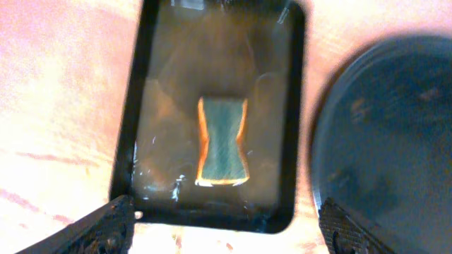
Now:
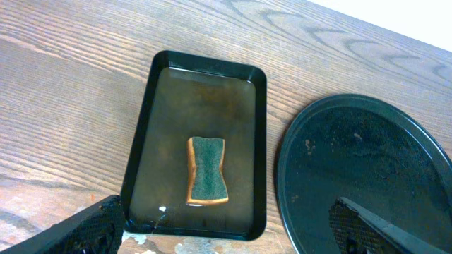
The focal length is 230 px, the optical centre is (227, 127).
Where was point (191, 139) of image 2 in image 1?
[201, 102]
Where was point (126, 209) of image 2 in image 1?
[125, 187]
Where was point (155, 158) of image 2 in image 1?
[157, 124]
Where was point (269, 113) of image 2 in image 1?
[307, 63]
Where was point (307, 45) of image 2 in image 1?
out of view
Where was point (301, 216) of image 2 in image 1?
[337, 199]
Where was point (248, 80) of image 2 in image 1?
[280, 18]
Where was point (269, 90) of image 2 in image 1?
[309, 30]
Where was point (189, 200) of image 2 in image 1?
[200, 179]
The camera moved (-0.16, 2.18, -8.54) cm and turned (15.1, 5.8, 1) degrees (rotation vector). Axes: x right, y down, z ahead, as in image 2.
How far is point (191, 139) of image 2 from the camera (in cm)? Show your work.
Match in image 1: (201, 102)
Lens distortion: small
With the camera's turn undone = (201, 102) rotated by (-15.1, -5.8, -1) degrees = (177, 164)
Shift in y = 164 - 139 = 25 px
Pixels from centre = 164 - 127 = 37 px
Depth = (focal length * move down - pixels from centre * move ahead) / shift = (230 * 2.18 - 37 * (-8.54)) / 25 = (501.4 - (-315.98)) / 25 = 817.38 / 25 = 32.7 cm
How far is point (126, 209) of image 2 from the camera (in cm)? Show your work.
Match in image 1: (125, 187)
Lens distortion: small
With the camera's turn undone = (125, 187) rotated by (-15.1, -5.8, -1) degrees = (83, 267)
Shift in y = 267 - 209 = 58 px
Pixels from centre = 267 - 127 = 140 px
Depth = (focal length * move down - pixels from centre * move ahead) / shift = (230 * 2.18 - 140 * (-8.54)) / 58 = (501.4 - (-1195.6)) / 58 = 1697 / 58 = 29.3 cm
